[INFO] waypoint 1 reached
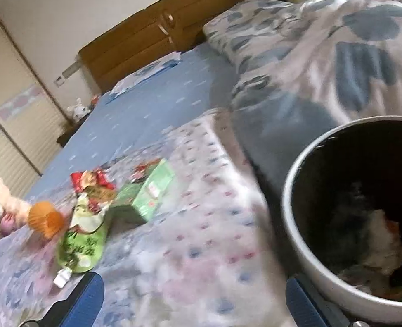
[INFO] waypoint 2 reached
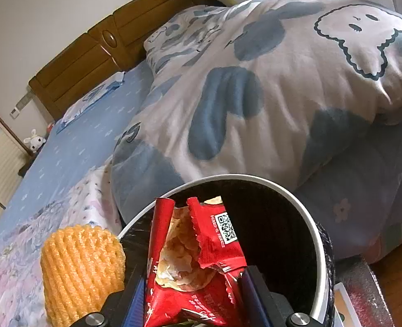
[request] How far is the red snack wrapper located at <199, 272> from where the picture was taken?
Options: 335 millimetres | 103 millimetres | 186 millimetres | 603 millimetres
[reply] 103 millimetres
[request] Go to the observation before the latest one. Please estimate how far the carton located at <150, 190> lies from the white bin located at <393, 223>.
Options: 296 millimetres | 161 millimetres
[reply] 296 millimetres
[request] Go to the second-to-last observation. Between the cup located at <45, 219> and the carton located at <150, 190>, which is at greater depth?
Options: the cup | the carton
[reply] the cup
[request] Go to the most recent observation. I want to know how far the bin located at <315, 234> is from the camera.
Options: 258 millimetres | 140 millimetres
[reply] 140 millimetres
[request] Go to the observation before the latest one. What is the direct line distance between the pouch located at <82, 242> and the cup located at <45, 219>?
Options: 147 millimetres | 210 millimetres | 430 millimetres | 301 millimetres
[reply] 147 millimetres
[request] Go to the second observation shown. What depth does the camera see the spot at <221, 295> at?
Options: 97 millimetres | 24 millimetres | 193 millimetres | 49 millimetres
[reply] 97 millimetres
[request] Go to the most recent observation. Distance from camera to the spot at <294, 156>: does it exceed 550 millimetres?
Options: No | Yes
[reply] No
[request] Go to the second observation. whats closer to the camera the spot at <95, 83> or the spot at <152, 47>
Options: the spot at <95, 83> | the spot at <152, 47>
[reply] the spot at <152, 47>
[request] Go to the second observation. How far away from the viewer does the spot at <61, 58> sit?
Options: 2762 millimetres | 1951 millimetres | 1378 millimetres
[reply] 1951 millimetres
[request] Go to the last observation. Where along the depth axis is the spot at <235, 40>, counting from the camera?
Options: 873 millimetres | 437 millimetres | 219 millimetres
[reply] 437 millimetres
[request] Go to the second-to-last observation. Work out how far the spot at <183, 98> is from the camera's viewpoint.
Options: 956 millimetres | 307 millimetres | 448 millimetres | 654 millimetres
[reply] 956 millimetres
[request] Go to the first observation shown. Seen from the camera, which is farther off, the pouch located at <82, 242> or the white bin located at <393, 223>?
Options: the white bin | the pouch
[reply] the pouch
